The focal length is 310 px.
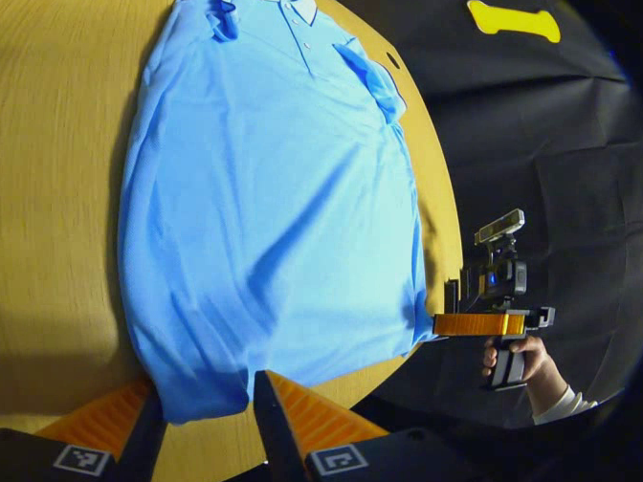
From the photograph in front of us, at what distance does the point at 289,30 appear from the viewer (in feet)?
0.859

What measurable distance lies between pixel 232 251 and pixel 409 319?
26.9cm

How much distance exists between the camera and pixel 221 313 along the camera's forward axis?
0.144 meters

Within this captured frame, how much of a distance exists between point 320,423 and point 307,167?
0.616 ft

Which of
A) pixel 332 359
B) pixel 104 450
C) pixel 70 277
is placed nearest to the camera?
pixel 104 450

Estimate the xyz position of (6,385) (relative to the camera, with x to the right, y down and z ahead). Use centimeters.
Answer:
(-11.4, 7.0, 5.7)

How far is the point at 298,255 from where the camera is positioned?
0.194m

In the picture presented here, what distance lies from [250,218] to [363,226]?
5.23 inches

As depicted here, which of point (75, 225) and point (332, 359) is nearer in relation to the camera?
point (75, 225)

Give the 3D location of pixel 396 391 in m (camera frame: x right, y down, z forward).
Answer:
(0.346, 0.640, 1.047)

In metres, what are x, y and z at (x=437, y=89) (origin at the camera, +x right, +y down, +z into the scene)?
(0.413, -0.511, 0.809)

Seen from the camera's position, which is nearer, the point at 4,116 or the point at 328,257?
the point at 4,116

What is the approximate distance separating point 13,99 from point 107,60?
0.199 ft

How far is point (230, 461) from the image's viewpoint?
0.471 feet

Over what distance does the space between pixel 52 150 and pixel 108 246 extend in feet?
0.187

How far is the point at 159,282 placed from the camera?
0.119 m

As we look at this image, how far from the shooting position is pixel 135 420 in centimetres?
7.5

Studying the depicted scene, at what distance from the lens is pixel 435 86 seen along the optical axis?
0.800 meters

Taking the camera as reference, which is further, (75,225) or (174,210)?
(174,210)

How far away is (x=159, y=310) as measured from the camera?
0.376 feet

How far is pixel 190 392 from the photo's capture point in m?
0.110

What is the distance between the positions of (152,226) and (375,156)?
26.9 centimetres

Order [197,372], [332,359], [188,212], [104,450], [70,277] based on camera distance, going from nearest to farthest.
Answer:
[104,450], [70,277], [197,372], [188,212], [332,359]
